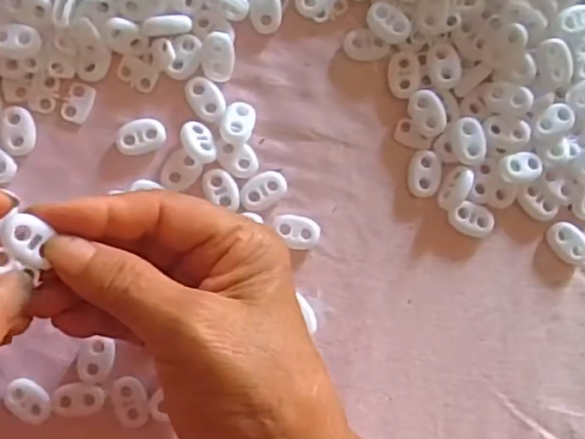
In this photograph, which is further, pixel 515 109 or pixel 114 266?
pixel 515 109

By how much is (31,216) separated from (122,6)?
0.403 ft

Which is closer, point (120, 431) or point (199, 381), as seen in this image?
point (199, 381)

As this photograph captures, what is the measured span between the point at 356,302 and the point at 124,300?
0.125 meters

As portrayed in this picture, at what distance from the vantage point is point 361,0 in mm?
322

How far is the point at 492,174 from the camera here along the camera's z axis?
0.316 m

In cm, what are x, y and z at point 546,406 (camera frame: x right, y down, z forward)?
(12.2, 9.0, 31.4)

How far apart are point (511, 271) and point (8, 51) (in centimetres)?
25.4

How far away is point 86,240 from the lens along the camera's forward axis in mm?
237

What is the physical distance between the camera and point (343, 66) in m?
0.324

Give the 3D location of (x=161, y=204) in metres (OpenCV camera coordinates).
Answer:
(-0.048, -0.006, 0.244)

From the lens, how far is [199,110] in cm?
31.2

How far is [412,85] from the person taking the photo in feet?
1.039

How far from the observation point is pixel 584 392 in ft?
1.039

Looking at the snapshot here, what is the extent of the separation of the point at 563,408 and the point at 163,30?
0.852 feet

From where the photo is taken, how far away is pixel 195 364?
21.5 centimetres

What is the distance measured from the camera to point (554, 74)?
12.29 inches

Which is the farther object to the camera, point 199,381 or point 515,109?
point 515,109

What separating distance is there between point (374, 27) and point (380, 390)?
0.172m

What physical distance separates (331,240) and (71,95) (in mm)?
139

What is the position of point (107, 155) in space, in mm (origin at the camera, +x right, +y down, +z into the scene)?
(-86, -30, 311)
